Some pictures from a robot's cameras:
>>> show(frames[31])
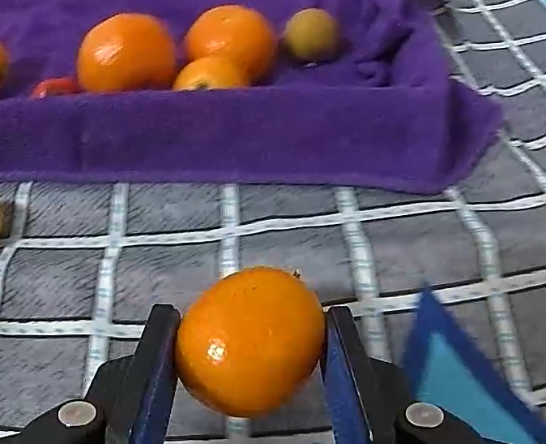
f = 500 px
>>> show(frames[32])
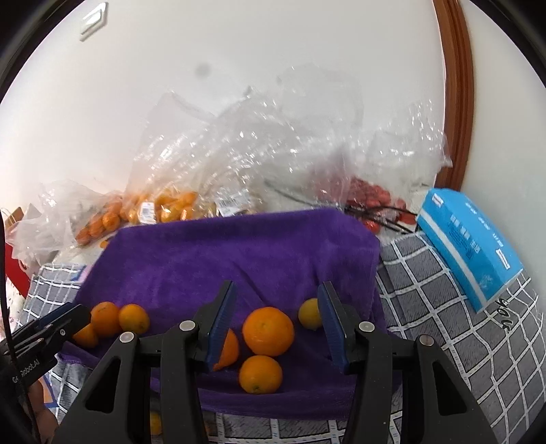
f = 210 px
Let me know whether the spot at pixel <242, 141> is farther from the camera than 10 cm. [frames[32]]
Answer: Yes.
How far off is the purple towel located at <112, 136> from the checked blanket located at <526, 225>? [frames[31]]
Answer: 15.4 cm.
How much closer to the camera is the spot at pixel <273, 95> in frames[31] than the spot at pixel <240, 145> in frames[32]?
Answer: 10.0 cm.
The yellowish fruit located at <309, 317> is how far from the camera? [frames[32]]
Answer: 16.1 cm.
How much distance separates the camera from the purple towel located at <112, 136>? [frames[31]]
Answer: 17.5 cm.
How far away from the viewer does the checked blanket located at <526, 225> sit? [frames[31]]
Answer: 16.4 cm.
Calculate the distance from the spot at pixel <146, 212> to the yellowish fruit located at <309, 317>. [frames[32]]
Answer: 31.8 cm.
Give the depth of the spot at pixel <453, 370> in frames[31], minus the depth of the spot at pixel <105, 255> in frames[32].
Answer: -8.8 cm.
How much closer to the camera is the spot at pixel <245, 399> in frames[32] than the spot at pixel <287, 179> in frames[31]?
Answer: 8.3 cm.
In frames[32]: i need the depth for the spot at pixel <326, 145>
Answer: 21.5 cm.
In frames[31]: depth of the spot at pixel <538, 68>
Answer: 23.2 cm.
